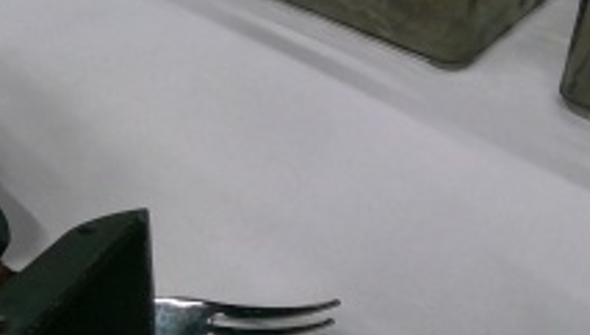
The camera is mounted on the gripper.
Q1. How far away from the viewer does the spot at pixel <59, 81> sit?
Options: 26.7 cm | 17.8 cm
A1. 26.7 cm

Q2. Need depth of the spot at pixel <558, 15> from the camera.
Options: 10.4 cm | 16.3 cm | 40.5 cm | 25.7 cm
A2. 25.7 cm

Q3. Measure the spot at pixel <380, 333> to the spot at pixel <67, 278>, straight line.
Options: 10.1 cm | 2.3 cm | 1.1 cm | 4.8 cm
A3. 10.1 cm

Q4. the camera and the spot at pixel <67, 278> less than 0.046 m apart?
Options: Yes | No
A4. No

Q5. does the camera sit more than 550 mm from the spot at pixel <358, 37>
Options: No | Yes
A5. No

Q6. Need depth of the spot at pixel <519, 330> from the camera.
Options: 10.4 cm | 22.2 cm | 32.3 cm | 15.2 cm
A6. 15.2 cm

